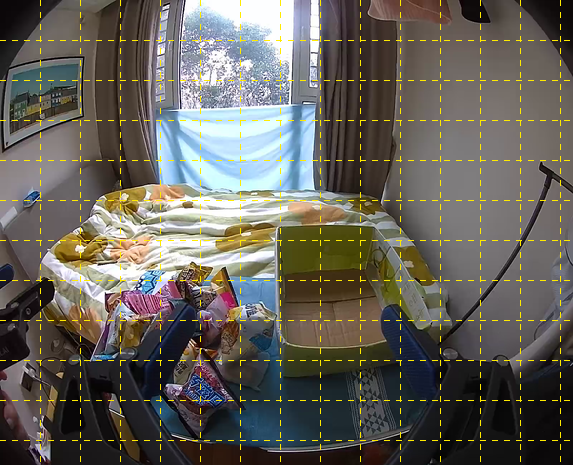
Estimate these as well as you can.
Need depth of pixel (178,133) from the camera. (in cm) 138.1 cm.
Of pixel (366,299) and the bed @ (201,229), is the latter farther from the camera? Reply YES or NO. YES.
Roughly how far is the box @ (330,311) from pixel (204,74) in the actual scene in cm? 170.3 cm.
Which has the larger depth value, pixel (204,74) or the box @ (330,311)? Pixel (204,74).
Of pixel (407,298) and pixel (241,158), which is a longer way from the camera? Pixel (241,158).
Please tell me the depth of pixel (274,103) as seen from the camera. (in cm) 136.3 cm.
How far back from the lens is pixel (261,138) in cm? 147.5 cm.
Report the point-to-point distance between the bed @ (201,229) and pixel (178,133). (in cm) 94.0 cm.
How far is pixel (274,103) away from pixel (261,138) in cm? 28.3 cm.
